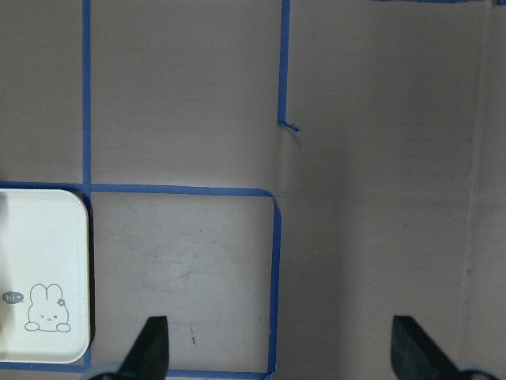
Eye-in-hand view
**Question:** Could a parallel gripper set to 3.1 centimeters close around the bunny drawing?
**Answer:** No.

